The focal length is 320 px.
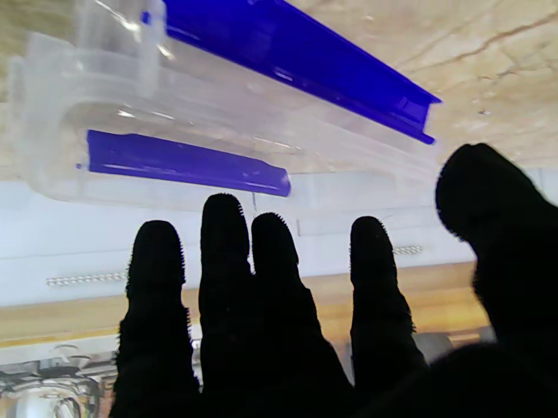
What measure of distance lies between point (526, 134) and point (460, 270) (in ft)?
0.588

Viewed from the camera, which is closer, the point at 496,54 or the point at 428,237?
the point at 496,54

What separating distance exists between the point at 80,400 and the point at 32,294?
12.2 cm

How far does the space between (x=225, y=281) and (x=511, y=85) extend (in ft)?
0.758

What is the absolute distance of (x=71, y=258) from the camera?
36.0 cm

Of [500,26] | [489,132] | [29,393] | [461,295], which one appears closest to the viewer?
[500,26]

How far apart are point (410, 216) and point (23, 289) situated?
1.472 feet

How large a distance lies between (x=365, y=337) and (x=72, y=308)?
1.166ft

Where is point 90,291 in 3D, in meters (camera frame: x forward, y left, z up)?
(0.357, 0.203, -0.089)

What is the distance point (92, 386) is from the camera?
0.333m

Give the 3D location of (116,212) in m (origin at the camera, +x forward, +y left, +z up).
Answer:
(0.373, 0.183, -0.004)

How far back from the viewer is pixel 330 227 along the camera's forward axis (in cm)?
39.4

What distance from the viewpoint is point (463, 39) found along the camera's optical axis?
0.529ft

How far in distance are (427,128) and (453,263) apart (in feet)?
0.693

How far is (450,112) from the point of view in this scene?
23.9 centimetres

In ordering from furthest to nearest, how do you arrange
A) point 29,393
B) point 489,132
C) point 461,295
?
1. point 461,295
2. point 29,393
3. point 489,132

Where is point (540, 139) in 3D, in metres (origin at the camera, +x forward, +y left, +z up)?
(0.293, -0.258, 0.069)

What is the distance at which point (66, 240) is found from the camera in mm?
362

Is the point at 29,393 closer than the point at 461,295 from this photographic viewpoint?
Yes

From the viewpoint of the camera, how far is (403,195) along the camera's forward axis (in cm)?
40.4

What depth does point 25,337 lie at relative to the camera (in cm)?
33.7

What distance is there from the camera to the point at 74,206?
0.369 meters
